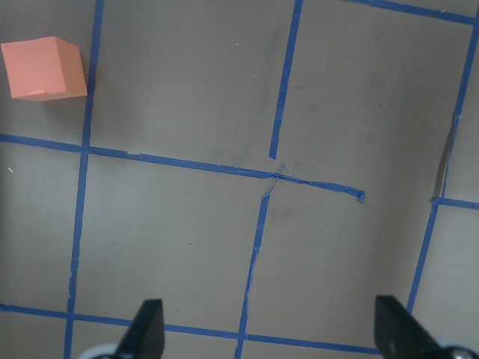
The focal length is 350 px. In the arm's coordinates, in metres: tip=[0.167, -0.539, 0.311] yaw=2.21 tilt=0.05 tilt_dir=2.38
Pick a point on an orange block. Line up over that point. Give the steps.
Orange block: at (43, 66)
Where the gripper would land: (239, 201)
Gap right in the image ≈ -0.212 m
Gap up in the image ≈ 0.167 m
Image right, in the arm's axes = (cos(yaw), sin(yaw)) = (cos(2.21), sin(2.21)) = (-0.597, 0.803)
Image up, in the arm's axes = (-sin(yaw), cos(yaw)) = (-0.803, -0.597)
Move = gap right × image right + gap up × image up = -0.212 × (-0.597, 0.803) + 0.167 × (-0.803, -0.597) = (-0.008, -0.270) m
Target = tip + move = (0.167, -0.539) + (-0.008, -0.270) = (0.159, -0.809) m
Length of the move = √((-0.008)² + (-0.270)²) = 0.270 m
Already lined up (within 0.02 m)? 0.270 ≥ 0.02, so no
